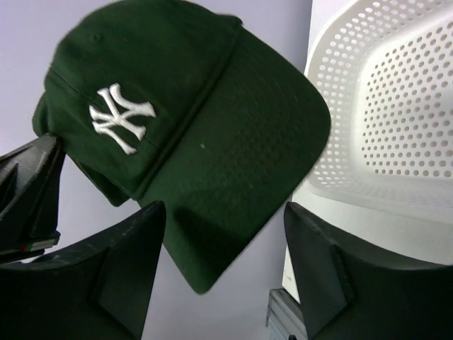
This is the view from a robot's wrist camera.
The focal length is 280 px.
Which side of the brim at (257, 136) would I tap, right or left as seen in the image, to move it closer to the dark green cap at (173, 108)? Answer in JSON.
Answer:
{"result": "right"}
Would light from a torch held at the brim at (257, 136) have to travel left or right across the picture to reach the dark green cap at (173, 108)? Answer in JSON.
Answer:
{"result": "left"}
